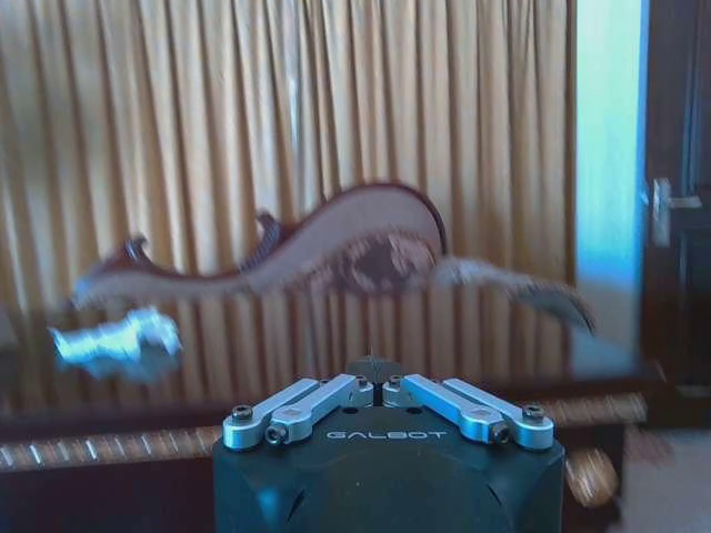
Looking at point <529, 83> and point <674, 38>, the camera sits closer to point <674, 38>.
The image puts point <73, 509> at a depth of 0.4 metres.
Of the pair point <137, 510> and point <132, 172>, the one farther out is point <132, 172>.
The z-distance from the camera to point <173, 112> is 2.3 metres.
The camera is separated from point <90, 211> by 2.4 metres.
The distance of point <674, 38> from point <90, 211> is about 2.8 metres.
